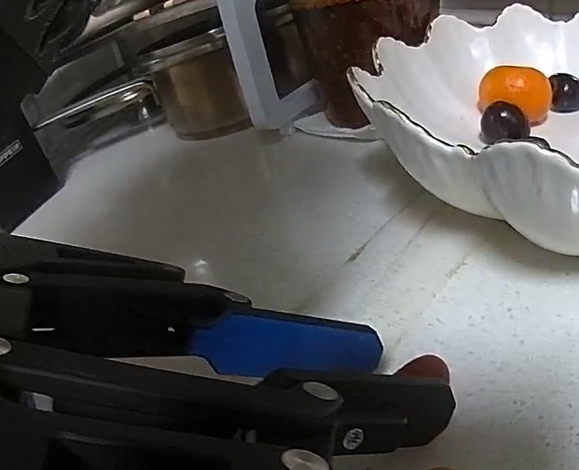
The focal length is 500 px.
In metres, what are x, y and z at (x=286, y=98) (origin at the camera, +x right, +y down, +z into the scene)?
(-0.007, -0.105, 0.379)

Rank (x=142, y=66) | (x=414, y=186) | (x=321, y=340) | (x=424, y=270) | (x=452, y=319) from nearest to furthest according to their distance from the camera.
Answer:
(x=321, y=340) → (x=452, y=319) → (x=424, y=270) → (x=414, y=186) → (x=142, y=66)

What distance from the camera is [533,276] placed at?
0.613ft

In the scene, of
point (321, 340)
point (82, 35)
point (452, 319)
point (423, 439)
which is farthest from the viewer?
point (82, 35)

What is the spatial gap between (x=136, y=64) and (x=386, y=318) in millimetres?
362

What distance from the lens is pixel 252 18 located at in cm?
33.6

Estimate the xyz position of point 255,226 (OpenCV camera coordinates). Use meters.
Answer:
(-0.020, -0.005, 0.286)

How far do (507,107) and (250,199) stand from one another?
0.16 meters

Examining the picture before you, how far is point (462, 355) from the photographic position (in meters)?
0.17

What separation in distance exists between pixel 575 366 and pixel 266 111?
283 mm

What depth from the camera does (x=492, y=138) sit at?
264 mm

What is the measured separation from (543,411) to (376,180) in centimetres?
17.9

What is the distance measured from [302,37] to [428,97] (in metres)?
0.11

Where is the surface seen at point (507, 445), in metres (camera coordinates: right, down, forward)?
(0.064, 0.062, 0.130)

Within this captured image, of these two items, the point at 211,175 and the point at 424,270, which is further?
the point at 211,175

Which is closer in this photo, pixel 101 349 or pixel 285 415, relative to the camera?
pixel 285 415

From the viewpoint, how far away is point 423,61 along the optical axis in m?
0.29

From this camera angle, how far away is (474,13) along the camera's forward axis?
401mm

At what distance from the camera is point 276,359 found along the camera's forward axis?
5.35 inches

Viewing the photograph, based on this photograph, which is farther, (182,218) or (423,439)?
(182,218)

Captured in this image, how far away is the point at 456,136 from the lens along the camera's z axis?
27.6 centimetres

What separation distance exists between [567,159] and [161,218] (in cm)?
27.4

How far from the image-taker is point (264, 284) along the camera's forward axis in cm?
23.7
